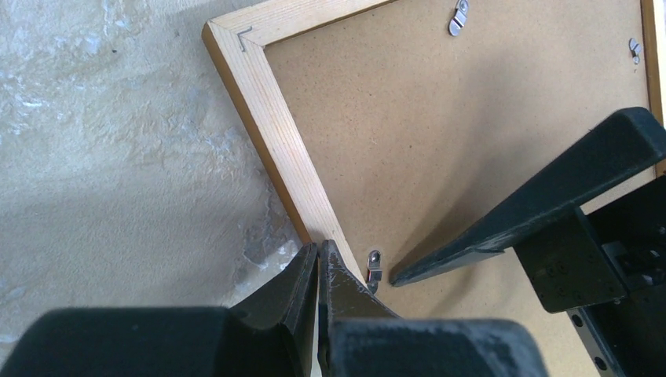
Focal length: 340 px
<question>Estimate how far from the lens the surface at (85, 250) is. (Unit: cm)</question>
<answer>Roughly 12.6 cm.</answer>
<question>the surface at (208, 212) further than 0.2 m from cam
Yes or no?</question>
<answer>no</answer>
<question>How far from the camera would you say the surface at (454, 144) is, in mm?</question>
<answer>I'd say 200 mm.</answer>
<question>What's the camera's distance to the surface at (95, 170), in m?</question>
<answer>Somewhere near 0.124 m.</answer>
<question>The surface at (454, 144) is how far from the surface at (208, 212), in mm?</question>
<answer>About 141 mm, straight-line.</answer>
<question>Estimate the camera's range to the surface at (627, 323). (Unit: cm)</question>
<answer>Around 15.3 cm.</answer>
